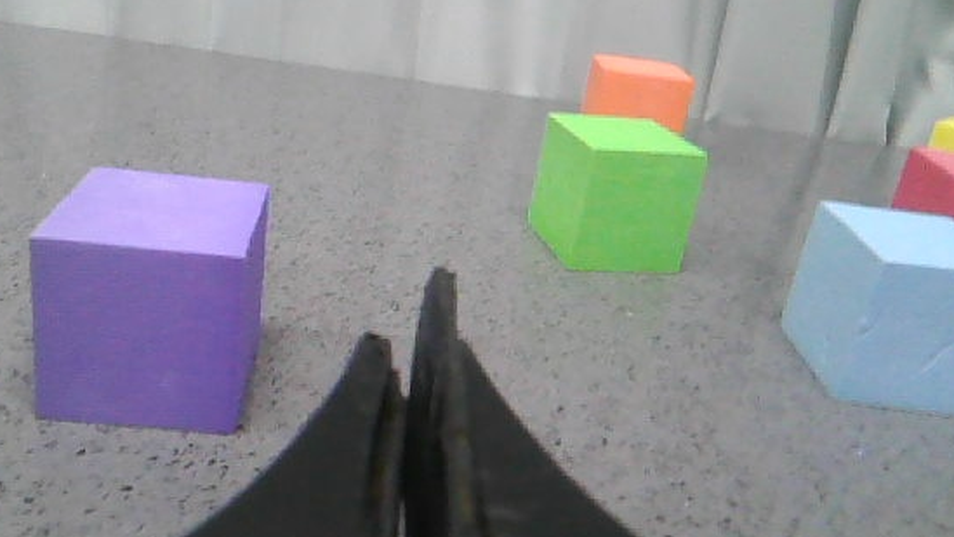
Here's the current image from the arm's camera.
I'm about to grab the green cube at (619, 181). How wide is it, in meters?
0.079 m.
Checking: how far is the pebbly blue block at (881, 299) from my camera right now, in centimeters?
31.6 cm.
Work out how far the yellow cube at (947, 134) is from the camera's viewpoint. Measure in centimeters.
56.5 cm.
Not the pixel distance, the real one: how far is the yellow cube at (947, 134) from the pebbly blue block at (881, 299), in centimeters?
31.6 cm.
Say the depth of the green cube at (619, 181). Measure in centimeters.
40.0 cm.
